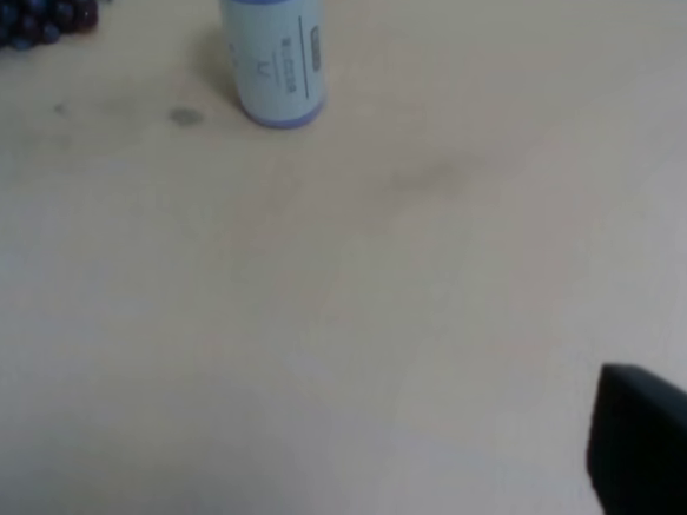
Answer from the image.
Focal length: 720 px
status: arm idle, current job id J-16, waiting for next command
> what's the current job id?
the current job id is J-16.
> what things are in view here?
there's a pale cylinder with blue edges, a bunch of dark round things like grapes, and a dark shape at the edge, all around a light surface.
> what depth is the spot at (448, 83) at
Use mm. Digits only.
535
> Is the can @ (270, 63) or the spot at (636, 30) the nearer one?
can @ (270, 63)
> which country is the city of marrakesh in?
marrakesh is in morocco.
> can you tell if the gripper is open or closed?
i can't tell, since only one dark shape shows at the right edge and it's not clear whether the gripper is open or closed.
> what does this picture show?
it's a slightly blurry view of a mostly bare, light-coloured surface with a few items near the edges of the frame.
